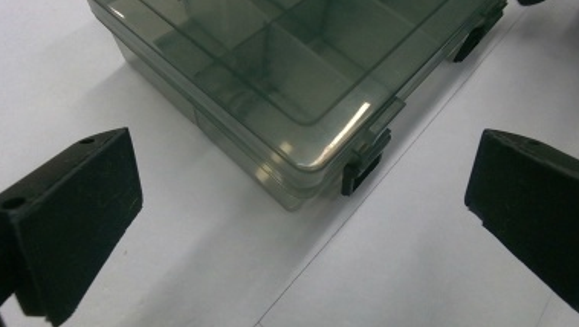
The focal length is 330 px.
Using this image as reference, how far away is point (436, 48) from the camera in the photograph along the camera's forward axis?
15.0 centimetres

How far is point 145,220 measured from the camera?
0.478 feet

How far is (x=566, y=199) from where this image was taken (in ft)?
0.219

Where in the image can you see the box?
[286,54]

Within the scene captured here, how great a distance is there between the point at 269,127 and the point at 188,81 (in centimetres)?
3.7

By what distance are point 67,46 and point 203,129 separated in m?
0.095

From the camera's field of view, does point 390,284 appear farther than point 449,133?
No

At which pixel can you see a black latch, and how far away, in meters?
[362, 168], 0.143 meters

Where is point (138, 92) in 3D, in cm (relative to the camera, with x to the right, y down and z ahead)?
(-8.0, -3.8, 17.4)

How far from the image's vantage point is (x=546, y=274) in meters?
0.072

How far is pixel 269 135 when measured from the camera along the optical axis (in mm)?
120

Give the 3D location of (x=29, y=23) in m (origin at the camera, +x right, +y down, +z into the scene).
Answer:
(-0.147, -0.079, 0.184)

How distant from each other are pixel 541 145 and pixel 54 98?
0.202 meters

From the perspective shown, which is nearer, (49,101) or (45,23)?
(49,101)

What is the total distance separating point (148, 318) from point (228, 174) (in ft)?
0.228

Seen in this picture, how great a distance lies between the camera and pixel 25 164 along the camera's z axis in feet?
0.491

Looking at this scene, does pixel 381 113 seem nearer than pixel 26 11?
Yes

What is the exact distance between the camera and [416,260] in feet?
0.504

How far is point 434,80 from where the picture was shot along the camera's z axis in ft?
0.662
